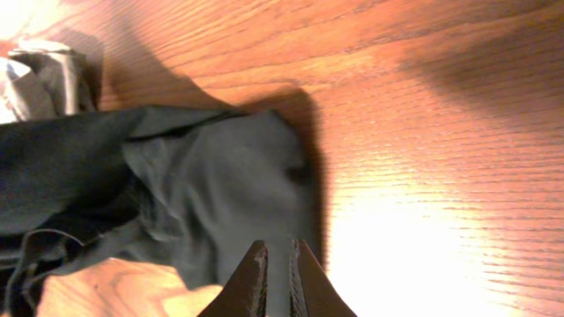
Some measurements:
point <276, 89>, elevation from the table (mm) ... 0
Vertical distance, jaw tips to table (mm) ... 125
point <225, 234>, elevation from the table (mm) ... 21
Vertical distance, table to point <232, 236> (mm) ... 21
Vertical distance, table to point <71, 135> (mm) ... 81
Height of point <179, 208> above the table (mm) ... 29
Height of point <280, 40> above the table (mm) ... 0
